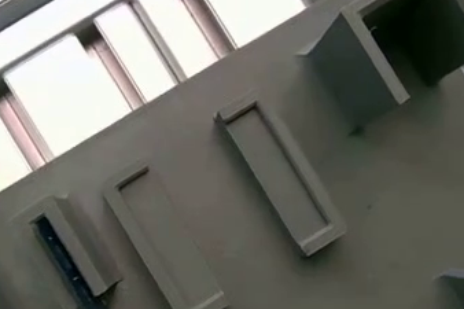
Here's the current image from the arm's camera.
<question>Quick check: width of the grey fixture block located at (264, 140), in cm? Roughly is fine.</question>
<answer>2 cm wide.</answer>
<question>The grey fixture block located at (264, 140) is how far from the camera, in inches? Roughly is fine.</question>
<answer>I'd estimate 7 in.</answer>
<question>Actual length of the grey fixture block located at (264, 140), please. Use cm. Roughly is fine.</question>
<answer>My estimate is 6 cm.</answer>
